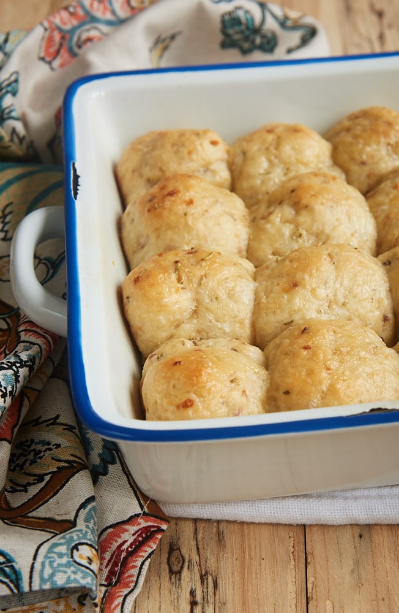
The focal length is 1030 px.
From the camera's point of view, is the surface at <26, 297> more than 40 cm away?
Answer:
Yes
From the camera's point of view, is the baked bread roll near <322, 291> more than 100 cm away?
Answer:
No
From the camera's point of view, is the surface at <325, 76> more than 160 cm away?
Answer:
No
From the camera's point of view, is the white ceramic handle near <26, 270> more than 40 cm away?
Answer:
Yes
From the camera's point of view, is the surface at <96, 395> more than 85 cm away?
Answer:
No
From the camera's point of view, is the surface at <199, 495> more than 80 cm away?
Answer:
No
